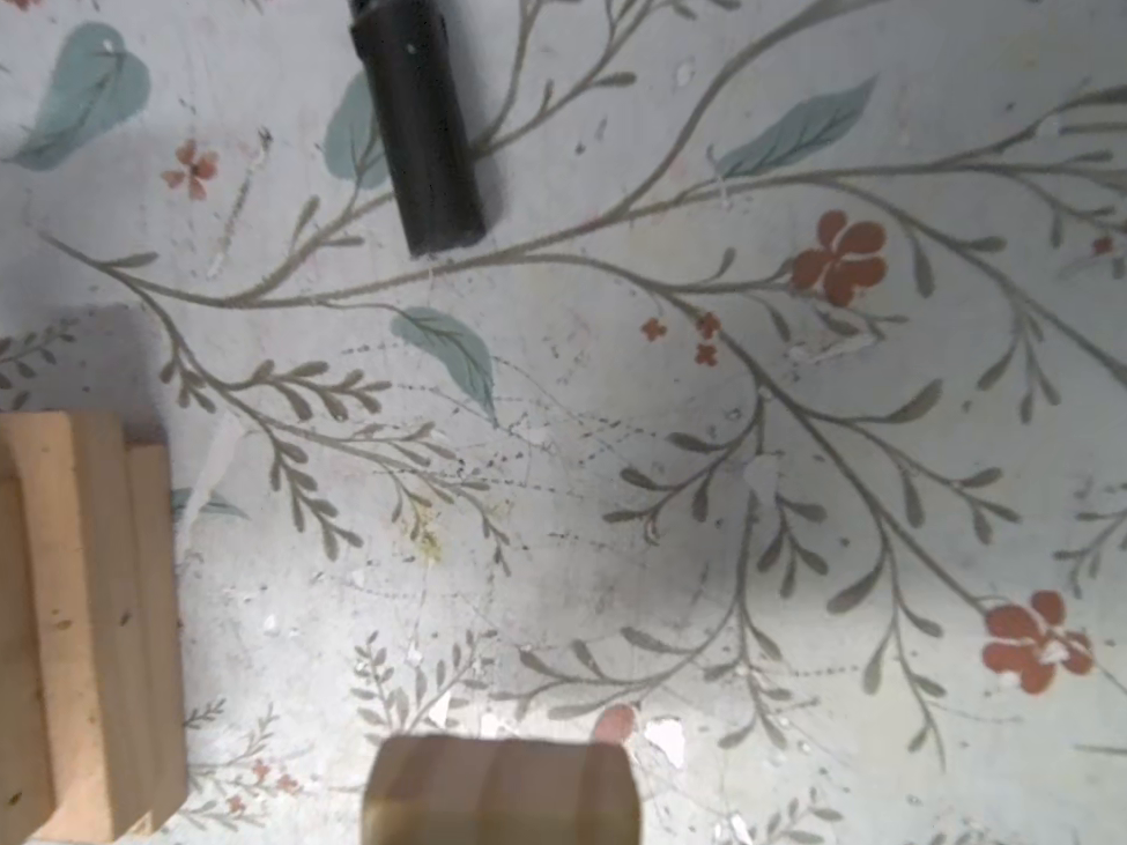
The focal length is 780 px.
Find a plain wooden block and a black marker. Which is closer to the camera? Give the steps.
Plain wooden block: pixel (497, 827), depth ≈ 7.8 cm
Black marker: pixel (397, 27), depth ≈ 13.2 cm
Depths: 7.8 < 13.2
Closer to the camera: plain wooden block
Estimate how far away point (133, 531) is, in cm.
15.2
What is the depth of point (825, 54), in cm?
13.6
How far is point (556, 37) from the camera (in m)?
0.142
